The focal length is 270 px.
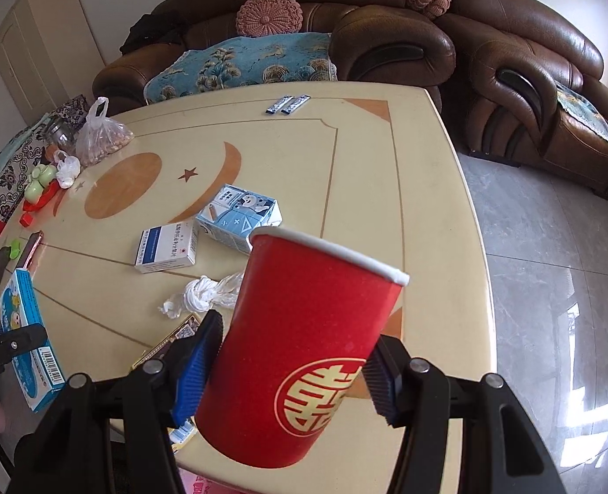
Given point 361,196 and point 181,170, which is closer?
point 361,196

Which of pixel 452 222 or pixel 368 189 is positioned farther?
pixel 368 189

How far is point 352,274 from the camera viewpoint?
75 mm

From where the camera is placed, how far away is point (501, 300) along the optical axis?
692 mm

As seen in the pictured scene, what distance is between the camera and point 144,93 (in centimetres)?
105.3

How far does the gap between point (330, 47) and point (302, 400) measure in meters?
1.171

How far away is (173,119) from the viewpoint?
0.585m

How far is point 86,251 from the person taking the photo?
14.18 inches

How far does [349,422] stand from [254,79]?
1.123m

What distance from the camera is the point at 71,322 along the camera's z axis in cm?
28.5

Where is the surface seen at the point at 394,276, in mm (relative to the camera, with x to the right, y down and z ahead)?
(26, 8, 75)

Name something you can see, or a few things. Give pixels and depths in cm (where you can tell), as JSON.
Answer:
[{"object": "red paper cup", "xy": [302, 353], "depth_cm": 7.4}, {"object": "brown leather sofa", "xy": [509, 45]}]

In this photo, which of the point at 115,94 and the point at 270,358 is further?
the point at 115,94

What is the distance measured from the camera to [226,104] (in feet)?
1.909

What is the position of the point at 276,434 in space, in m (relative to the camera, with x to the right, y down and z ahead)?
(-0.008, 0.063, 0.074)

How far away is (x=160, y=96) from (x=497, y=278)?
5.312 ft

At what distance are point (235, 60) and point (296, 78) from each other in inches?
12.52

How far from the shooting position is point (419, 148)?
41.1 centimetres
